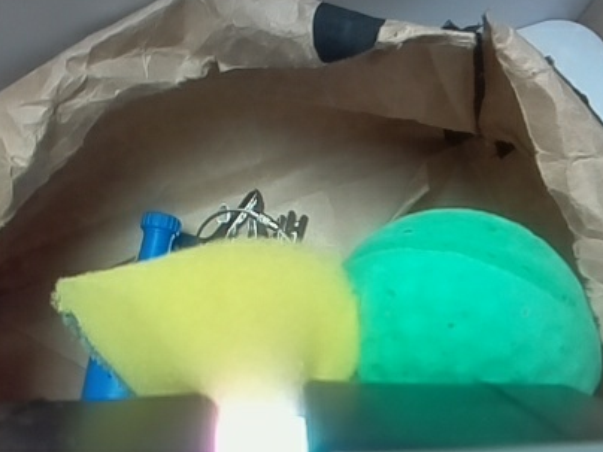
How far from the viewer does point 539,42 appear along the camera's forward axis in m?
0.246

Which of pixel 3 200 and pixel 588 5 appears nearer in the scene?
pixel 3 200

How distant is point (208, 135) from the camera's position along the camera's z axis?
0.222m

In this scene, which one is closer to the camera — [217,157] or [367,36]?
[367,36]

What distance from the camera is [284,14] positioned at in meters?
0.150

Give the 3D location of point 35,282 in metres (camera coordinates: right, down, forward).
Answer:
(-0.123, 0.026, 0.214)

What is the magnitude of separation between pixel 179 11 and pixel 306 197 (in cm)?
10.2

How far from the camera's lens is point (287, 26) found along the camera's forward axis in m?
0.150

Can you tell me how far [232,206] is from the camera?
227mm

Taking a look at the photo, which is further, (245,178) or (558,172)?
(245,178)

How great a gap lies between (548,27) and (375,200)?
122 millimetres

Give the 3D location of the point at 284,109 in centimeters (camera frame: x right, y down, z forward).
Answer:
(-0.7, -5.2, 22.3)

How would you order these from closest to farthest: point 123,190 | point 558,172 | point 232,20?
1. point 558,172
2. point 232,20
3. point 123,190

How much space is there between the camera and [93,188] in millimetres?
211

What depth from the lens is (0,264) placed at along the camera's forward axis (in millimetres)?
210

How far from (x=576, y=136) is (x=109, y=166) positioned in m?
0.174

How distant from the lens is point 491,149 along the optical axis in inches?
8.48

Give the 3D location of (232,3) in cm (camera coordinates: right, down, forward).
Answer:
(-2.1, -6.8, 15.0)

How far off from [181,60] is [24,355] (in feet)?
0.495

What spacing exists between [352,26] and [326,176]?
8.9cm

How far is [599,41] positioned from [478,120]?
12.6 cm

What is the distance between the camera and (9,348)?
207mm

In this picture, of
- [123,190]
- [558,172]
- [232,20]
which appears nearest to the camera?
[558,172]
